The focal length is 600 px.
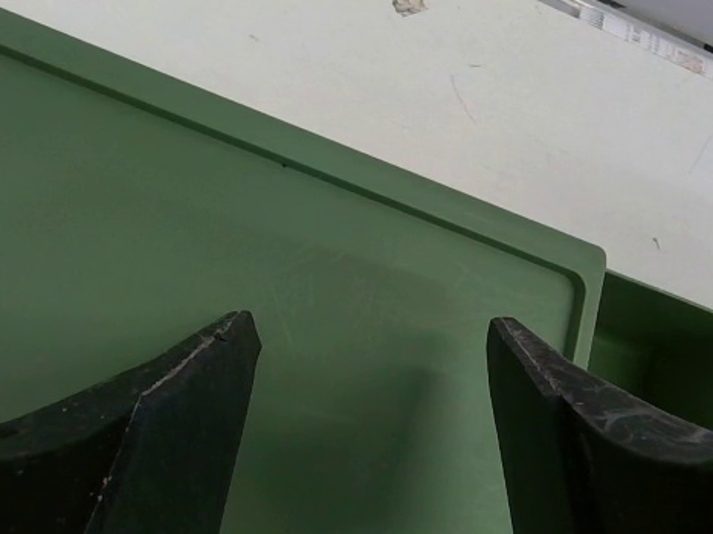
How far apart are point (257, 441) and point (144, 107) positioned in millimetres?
90

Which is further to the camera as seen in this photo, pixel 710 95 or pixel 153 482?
pixel 710 95

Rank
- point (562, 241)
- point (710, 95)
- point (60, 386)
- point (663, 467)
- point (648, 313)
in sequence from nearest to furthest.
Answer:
point (663, 467), point (60, 386), point (562, 241), point (648, 313), point (710, 95)

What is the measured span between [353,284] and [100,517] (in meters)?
0.095

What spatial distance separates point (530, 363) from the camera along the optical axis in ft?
0.348

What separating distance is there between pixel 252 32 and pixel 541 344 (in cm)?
35.6

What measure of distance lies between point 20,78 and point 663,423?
161 millimetres

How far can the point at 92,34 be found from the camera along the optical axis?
0.383m

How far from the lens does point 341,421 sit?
6.07 inches

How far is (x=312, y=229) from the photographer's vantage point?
0.533 ft

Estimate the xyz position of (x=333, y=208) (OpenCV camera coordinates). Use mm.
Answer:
(-6, -16, 165)

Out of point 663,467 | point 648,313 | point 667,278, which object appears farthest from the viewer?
point 667,278

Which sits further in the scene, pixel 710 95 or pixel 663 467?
pixel 710 95

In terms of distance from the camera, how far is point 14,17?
0.505 feet

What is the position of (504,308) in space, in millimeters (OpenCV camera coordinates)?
(43, 12, 171)

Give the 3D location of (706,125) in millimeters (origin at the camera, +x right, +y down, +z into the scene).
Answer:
(300, -121, 493)

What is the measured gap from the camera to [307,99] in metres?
0.409

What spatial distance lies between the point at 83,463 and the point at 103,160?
0.330 ft

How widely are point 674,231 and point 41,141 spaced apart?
454 millimetres

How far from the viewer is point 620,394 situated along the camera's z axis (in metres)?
0.091

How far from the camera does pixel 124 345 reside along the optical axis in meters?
0.148

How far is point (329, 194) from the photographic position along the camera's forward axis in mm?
165

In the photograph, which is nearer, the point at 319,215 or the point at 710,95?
the point at 319,215
